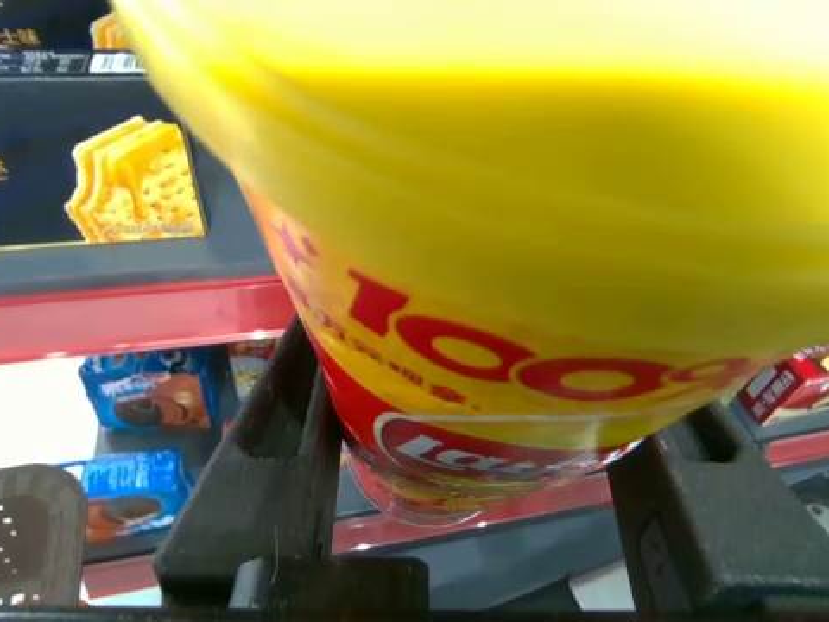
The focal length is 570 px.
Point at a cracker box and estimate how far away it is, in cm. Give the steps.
Position in the image: (33, 152)
Edge pixels: (38, 50), (38, 244)
Span in pixels = 244 - 50 = 194 px
Physical span ≈ 10.5 cm
Depth = focal length * physical span / span in pixels = 570 * 10.5 / 194 = 30.9 cm
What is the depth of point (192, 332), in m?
0.336
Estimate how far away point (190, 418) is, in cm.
67.0
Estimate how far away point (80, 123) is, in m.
0.279
